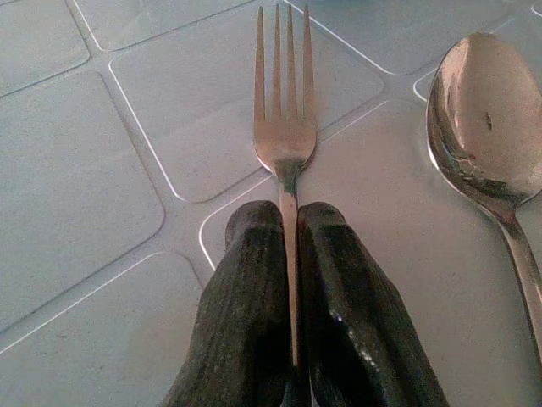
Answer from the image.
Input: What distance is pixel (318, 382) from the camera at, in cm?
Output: 7 cm or so.
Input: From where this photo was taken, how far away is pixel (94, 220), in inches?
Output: Somewhere near 4 in.
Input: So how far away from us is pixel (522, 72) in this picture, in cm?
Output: Approximately 11 cm.
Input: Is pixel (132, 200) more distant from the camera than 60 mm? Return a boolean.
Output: True
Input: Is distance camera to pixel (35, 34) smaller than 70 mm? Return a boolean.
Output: False
